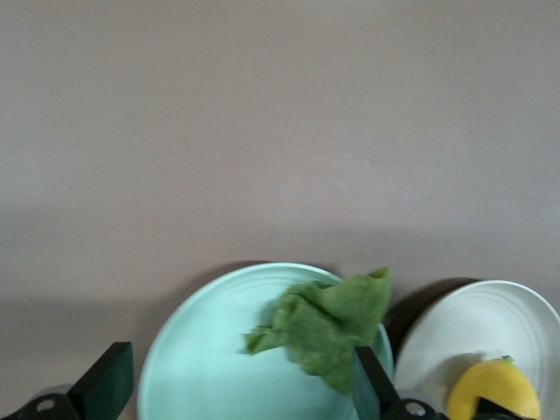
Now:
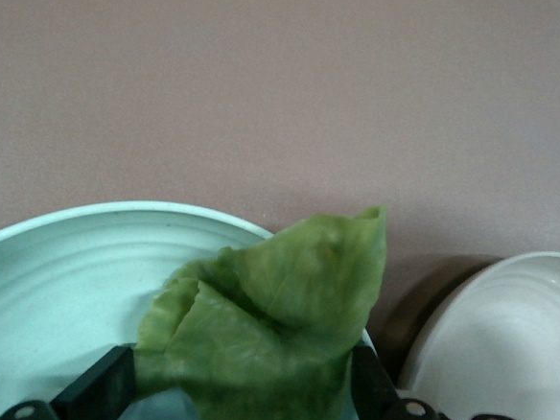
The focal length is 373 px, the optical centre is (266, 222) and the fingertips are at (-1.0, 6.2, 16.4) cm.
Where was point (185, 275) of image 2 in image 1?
[291, 293]
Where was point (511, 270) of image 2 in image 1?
[476, 289]
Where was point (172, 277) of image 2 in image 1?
[283, 292]
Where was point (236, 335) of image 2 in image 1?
[316, 323]
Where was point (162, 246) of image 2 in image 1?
[280, 278]
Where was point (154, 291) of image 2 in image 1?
[275, 299]
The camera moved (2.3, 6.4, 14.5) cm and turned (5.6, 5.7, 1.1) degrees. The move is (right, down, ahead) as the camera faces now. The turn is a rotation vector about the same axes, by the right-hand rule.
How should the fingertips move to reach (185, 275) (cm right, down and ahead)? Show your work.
In image 1: (291, 293)
Lens distortion: small
Corrected for the turn = (291, 293) rotated by (-5.6, -5.7, -1.1) degrees = (256, 331)
Disparity in x = 256 - 185 = 71 px
Pixels from centre = 256 - 266 = -10 px
Depth = (focal length * move right - pixels from centre * move ahead) / disparity = (373 * 2.3 - (-10) * 14.5) / 71 = (857.9 - (-145)) / 71 = 1002.9 / 71 = 14.1 cm
Right of the camera = (x - centre x) * depth / focal length = (185 - 266) * 14.1 / 373 = -3.1 cm
Down from the camera = (y - centre y) * depth / focal length = (275 - 222) * 14.1 / 373 = 2.0 cm
From the fingertips = (right, down, depth) - fingertips = (-3.1, 2.0, 14.1) - (-1.0, 6.2, 16.4) = (-2.1, -4.2, -2.3) cm
Between the fingers? no
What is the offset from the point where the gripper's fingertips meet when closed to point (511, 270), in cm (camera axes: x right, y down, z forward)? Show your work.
In image 1: (476, 289)
Lens distortion: small
Corrected for the turn = (476, 289) rotated by (-5.6, -5.7, -1.1) degrees = (435, 320)
Disparity in x = 435 - 511 = -76 px
Pixels from centre = 435 - 266 = 169 px
Depth = (focal length * move right - pixels from centre * move ahead) / disparity = (373 * 2.3 - 169 * 14.5) / (-76) = (857.9 - 2450.5) / (-76) = -1592.6 / (-76) = 21.0 cm
Right of the camera: about 14.0 cm
Down from the camera: about 2.7 cm
From the fingertips = (right, down, depth) - fingertips = (14.0, 2.7, 21.0) - (-1.0, 6.2, 16.4) = (15.0, -3.5, 4.6) cm
Between the fingers? no
